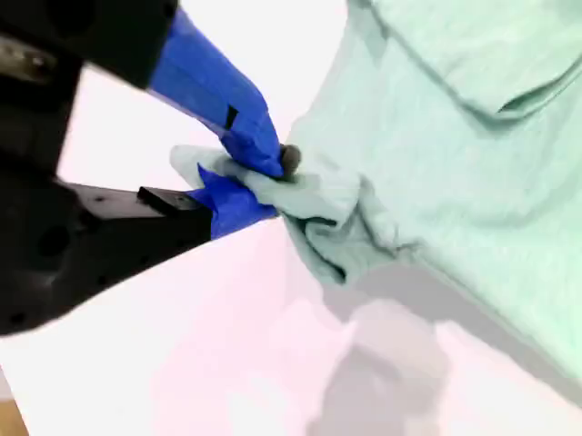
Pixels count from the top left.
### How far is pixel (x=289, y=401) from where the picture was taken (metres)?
0.157 metres.

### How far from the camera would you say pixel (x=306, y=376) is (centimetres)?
15.6 centimetres.

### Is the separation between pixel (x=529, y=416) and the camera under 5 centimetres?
No.

